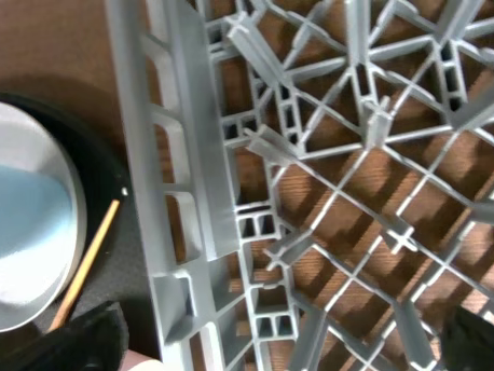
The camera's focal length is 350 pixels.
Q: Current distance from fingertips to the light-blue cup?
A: 21.1 centimetres
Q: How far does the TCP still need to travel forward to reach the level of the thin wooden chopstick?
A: 15.3 centimetres
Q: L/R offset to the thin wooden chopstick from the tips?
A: 16.3 centimetres to the left
